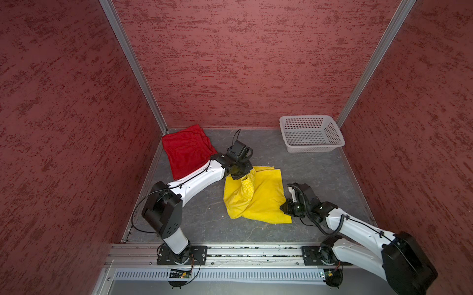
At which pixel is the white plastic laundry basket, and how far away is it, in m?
(321, 133), 1.212 m
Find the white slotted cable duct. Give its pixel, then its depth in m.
(198, 276), 0.712 m
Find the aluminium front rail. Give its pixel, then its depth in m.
(121, 255), 0.762 m
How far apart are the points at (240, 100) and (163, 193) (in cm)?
74.3
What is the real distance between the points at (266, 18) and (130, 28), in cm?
60.0
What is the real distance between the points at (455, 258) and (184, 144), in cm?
124.6
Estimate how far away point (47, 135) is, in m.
0.515
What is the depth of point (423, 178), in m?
0.663
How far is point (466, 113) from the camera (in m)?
0.540
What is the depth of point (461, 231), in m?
0.553
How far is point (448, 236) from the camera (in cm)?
58.4
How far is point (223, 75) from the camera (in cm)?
96.6
